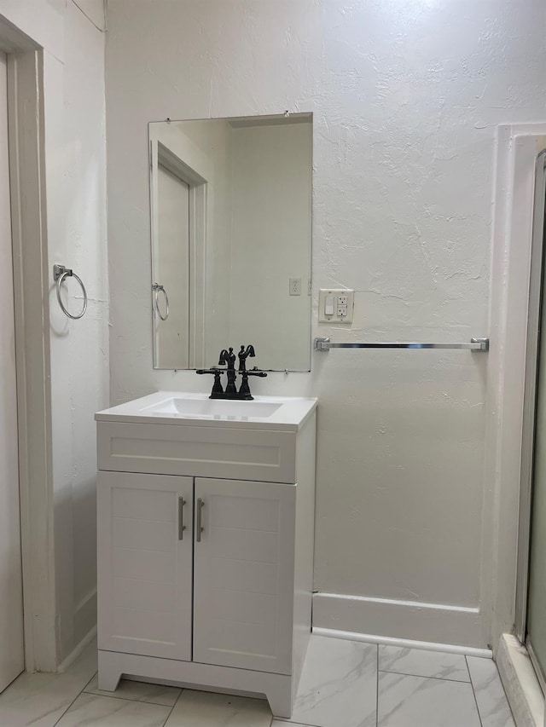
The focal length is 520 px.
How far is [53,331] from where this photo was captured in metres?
1.55

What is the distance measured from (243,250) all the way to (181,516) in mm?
904

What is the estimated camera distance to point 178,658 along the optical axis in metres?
1.46

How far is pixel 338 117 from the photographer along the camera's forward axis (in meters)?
1.70

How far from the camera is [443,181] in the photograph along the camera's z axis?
166cm

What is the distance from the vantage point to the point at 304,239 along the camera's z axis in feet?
5.74

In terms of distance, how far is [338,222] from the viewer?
1.72 meters

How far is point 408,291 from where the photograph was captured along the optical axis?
1.70 meters

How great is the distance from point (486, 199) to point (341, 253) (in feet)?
1.56

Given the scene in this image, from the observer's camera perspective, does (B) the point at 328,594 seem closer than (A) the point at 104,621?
No

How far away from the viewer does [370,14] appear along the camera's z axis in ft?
5.41

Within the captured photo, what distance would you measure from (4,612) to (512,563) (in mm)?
1547

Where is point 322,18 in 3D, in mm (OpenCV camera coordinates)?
(160, -1109, 1677)

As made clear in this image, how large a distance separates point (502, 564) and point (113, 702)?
1241 millimetres

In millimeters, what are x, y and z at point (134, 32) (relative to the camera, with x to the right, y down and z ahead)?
(-472, -1128, 1779)

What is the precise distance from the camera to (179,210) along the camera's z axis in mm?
1833

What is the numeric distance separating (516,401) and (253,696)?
1.17 metres

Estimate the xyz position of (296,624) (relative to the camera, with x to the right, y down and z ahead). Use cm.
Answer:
(7, 73, 146)

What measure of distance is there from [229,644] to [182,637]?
0.14 meters

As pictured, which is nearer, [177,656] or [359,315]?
[177,656]

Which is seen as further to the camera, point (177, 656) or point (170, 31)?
point (170, 31)
